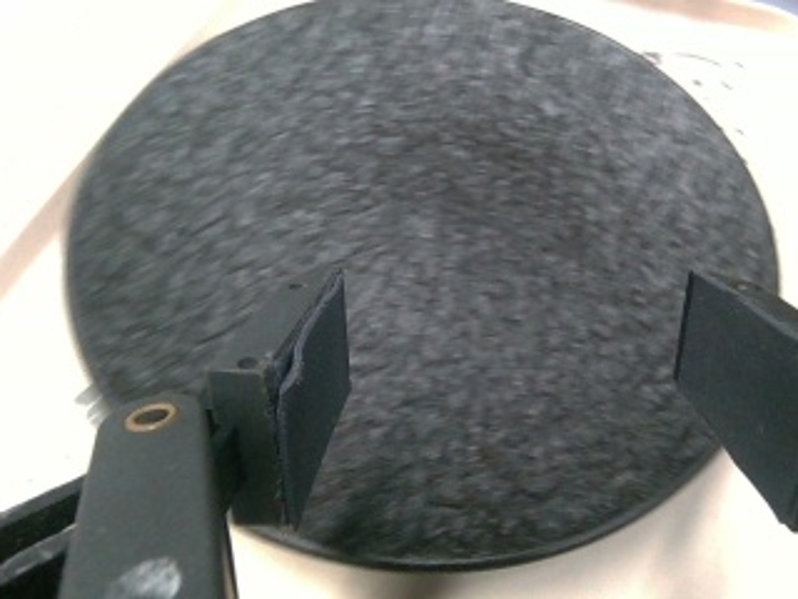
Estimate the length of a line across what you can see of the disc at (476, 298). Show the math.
Actual span ≈ 20.2 cm
Edges: (162, 78), (705, 459)
Span in the image = √((705 - 162)² + (459 - 78)²) = 663 px
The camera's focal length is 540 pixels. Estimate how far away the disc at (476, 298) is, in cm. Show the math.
Depth = focal length × actual span / span in the image = 540 × 20.2 / 663 = 16.5 cm
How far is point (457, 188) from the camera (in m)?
0.183
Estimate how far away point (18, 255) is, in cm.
16.2
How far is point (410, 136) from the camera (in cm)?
19.1
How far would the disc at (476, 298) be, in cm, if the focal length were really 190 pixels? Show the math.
Depth = focal length × actual span / span in the image = 190 × 20.2 / 663 = 5.8 cm
